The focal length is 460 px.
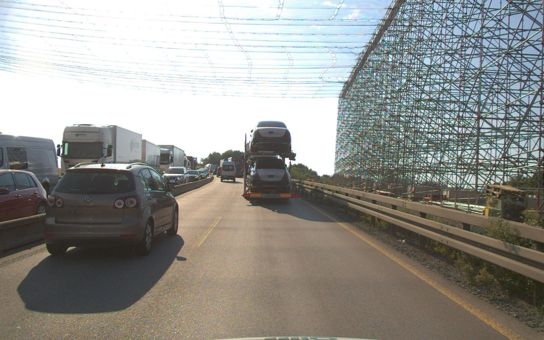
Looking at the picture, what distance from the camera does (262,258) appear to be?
7.97 meters

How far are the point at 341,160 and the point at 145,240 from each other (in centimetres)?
6835

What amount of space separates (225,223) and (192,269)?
19.5ft

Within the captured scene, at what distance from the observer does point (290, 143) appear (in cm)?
2064

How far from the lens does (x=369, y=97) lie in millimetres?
52133

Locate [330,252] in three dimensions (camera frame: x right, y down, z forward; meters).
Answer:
(1.02, 1.54, 8.68)

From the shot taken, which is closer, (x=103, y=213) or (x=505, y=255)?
(x=505, y=255)

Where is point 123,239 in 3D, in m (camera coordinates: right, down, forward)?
(-2.31, 1.04, 6.92)

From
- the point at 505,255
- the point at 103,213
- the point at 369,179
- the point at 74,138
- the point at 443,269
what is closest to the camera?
the point at 505,255

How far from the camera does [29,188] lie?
1114cm

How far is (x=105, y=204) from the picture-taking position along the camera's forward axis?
6898 mm

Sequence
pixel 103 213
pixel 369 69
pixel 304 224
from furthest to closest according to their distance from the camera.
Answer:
pixel 369 69 → pixel 304 224 → pixel 103 213

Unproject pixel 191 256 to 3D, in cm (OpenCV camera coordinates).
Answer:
(-150, 150, 810)

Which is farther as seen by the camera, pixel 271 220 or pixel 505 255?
pixel 271 220

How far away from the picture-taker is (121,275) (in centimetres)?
662

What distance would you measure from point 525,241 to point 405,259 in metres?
2.62

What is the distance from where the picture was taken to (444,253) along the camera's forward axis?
8.53 m

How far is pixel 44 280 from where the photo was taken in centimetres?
630

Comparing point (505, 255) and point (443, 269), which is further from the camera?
point (443, 269)

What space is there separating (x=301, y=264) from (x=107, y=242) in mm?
3027

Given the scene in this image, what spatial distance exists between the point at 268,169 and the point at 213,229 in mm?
9159

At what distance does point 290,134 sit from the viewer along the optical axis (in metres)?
25.1

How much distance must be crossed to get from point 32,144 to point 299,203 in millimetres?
11560
